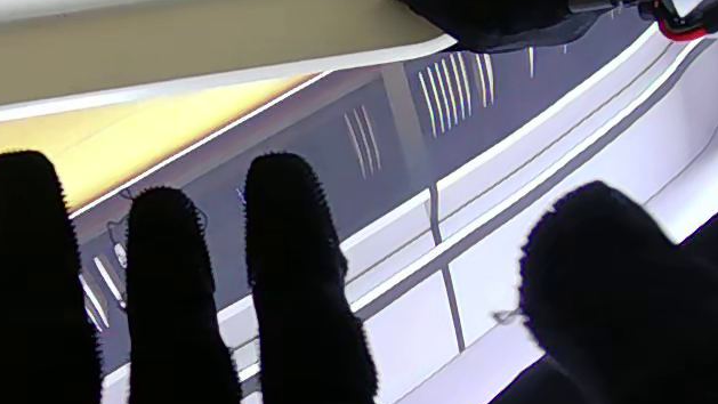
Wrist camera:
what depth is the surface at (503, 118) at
85.6 centimeters
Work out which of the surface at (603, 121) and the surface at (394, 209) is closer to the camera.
The surface at (394, 209)
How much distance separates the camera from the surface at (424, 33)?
35.8 centimeters
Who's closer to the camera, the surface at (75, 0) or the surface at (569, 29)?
The surface at (75, 0)
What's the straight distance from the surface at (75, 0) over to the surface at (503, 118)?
65.0 centimeters
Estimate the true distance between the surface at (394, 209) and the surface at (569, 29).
47.2 centimeters
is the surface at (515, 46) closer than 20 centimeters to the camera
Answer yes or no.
No
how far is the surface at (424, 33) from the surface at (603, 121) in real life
71.2 centimeters
